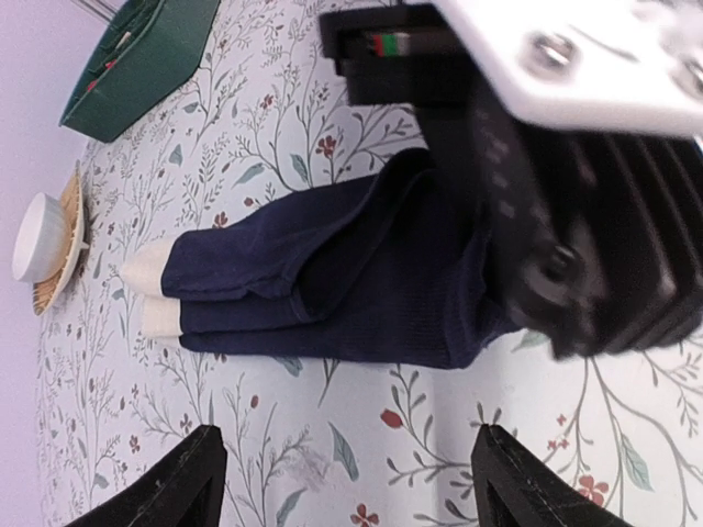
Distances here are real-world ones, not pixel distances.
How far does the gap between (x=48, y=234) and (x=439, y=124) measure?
1.469 feet

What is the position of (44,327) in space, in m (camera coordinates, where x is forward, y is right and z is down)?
(0.422, -0.450, 0.103)

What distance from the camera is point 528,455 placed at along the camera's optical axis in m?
0.072

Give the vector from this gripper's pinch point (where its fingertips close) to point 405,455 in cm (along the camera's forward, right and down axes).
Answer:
(6.0, 2.6, 3.8)

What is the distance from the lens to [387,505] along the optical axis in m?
0.149

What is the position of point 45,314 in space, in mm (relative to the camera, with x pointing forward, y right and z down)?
(430, -453, 85)

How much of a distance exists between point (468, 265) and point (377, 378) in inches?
2.96

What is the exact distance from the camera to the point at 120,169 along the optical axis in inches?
15.65

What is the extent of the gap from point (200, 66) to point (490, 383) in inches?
16.62

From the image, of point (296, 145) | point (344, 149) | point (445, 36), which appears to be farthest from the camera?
point (296, 145)

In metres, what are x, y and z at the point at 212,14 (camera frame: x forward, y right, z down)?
(0.400, -0.179, -0.320)

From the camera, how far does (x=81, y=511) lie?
275 millimetres

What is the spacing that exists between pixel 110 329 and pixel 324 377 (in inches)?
9.80

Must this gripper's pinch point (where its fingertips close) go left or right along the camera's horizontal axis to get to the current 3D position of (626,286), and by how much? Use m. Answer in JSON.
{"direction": "right", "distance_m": 0.030}

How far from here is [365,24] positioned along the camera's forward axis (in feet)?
0.278

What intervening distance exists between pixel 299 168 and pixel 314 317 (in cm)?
10.4

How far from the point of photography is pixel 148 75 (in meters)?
0.348

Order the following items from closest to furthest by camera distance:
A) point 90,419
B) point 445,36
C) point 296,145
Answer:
point 445,36, point 296,145, point 90,419

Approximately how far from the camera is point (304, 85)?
0.261 metres

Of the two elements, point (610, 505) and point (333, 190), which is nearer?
point (610, 505)

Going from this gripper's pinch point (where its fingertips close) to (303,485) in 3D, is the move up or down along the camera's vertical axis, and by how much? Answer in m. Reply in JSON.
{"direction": "down", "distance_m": 0.068}

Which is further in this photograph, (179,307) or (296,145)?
(296,145)

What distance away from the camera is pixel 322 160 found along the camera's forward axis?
0.228m

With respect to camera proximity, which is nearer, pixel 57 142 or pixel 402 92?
pixel 402 92

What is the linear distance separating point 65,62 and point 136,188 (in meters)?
0.458

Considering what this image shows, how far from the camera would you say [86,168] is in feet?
1.595

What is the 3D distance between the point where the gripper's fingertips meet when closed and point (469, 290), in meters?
0.066
